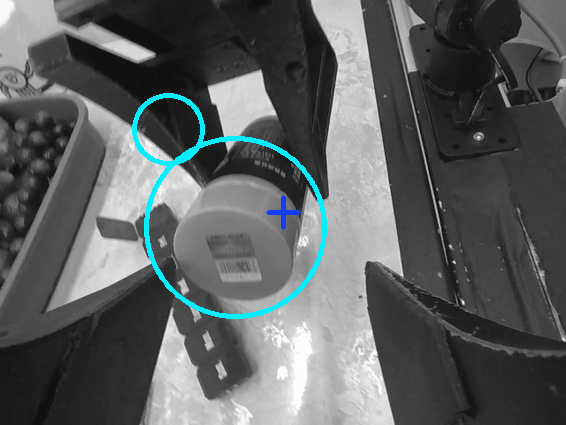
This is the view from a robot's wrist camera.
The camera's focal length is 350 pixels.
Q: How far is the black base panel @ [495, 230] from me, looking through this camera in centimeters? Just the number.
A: 29
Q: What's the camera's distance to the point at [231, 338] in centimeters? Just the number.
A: 28
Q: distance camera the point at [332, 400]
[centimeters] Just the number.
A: 27
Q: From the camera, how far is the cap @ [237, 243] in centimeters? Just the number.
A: 13
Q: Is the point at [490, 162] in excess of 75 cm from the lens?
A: Nope.
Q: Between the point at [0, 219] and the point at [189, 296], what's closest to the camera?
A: point at [189, 296]
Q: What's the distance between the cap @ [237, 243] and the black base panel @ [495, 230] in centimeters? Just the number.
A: 25
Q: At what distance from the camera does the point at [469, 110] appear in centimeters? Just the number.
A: 34
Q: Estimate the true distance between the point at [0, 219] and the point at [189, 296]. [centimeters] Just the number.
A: 27
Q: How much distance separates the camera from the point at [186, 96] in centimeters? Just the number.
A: 18
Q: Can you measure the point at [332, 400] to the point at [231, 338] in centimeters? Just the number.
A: 9
